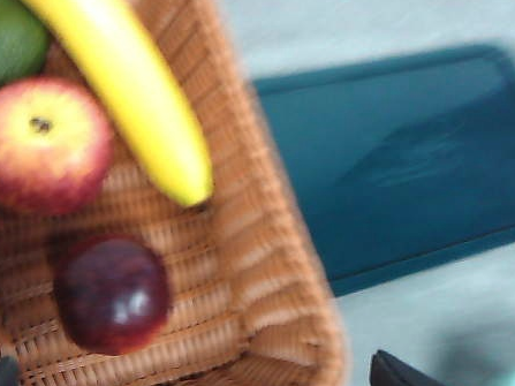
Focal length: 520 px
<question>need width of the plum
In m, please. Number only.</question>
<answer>0.059</answer>
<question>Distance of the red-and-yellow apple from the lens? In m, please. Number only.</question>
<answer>0.247</answer>
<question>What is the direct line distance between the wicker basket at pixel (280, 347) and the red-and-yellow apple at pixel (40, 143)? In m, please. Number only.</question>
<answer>0.164</answer>
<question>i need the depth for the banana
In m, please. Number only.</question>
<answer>0.283</answer>
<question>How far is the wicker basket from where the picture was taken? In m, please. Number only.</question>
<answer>0.289</answer>
